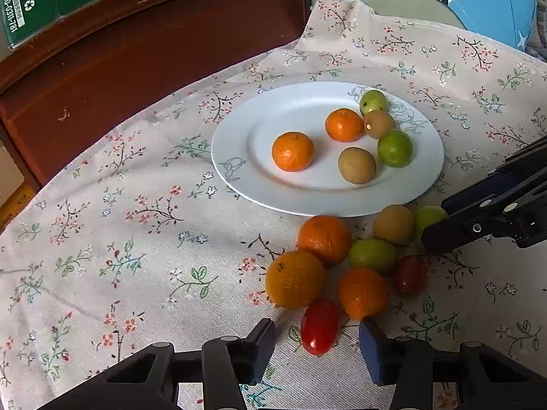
Prompt: Turning the image 90 degrees counterclockwise, in which half would the lime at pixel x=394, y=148 land, top or bottom? Return JSON.
Response: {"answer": "top"}

Prompt: Which side of the lime do I nudge, left or right, so it ends up closer to the middle of the image? Return JSON.
Response: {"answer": "right"}

